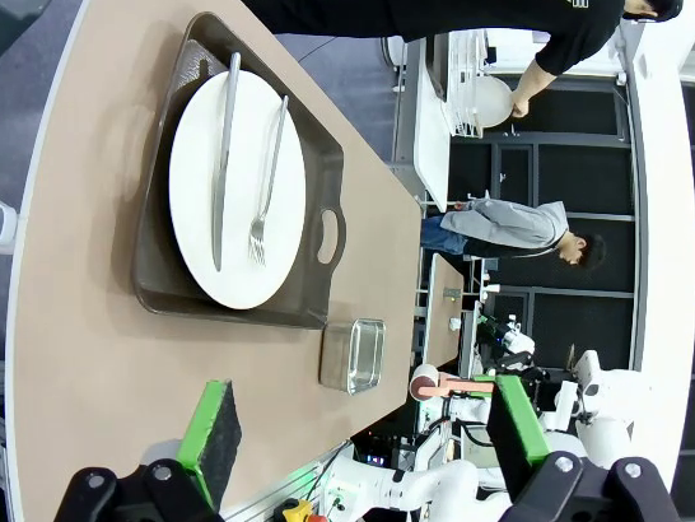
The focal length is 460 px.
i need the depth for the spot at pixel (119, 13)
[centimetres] 31.5 centimetres
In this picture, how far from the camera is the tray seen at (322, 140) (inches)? 26.1 inches
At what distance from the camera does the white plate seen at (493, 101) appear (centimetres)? 189.8 centimetres
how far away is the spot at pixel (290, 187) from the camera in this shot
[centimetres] 57.6 centimetres
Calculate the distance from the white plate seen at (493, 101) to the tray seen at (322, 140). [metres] 1.506 metres
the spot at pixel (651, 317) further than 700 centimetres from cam no
